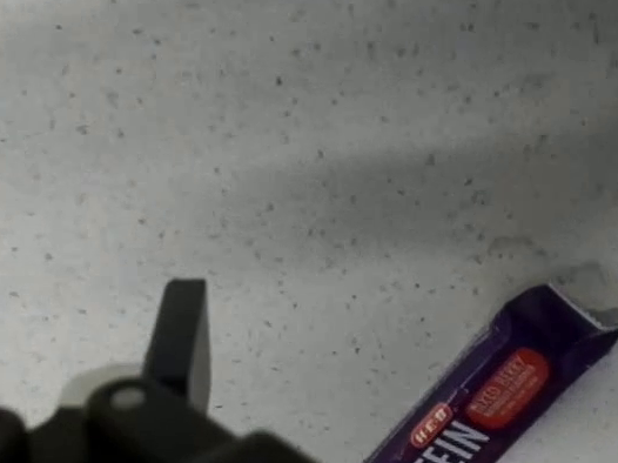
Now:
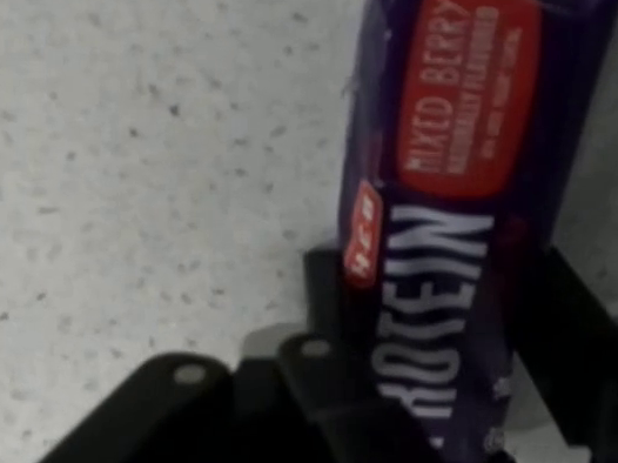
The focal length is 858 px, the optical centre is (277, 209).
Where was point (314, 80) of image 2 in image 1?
[420, 359]
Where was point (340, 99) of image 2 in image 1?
[426, 369]
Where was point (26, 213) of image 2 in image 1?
[265, 367]
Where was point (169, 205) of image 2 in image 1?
[329, 385]
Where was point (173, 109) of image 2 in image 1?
[356, 349]
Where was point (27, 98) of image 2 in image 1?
[299, 324]
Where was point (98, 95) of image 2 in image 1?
[329, 334]
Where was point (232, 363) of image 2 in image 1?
out of view
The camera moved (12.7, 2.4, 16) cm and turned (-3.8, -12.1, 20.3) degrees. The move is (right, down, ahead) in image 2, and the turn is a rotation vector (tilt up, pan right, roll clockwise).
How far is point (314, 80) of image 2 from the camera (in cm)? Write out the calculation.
Same point in image 1: (420, 359)
Lens distortion: small
With the camera's turn undone = (420, 359) rotated by (3.8, 12.1, -20.3) degrees = (647, 215)
Disparity in x = 647 - 314 = 333 px
Pixels from centre = 647 - 277 = 370 px
Depth = (focal length * move right - pixels from centre * move ahead) / disparity = (858 * 12.7 - 370 * 16) / 333 = (10896.6 - 5920) / 333 = 4976.6 / 333 = 14.9 cm
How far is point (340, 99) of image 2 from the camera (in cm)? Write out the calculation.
Same point in image 1: (426, 369)
Lens distortion: small
With the camera's turn undone = (426, 369) rotated by (3.8, 12.1, -20.3) degrees = (657, 222)
Disparity in x = 657 - 340 = 317 px
Pixels from centre = 657 - 277 = 380 px
Depth = (focal length * move right - pixels from centre * move ahead) / disparity = (858 * 12.7 - 380 * 16) / 317 = (10896.6 - 6080) / 317 = 4816.6 / 317 = 15.2 cm
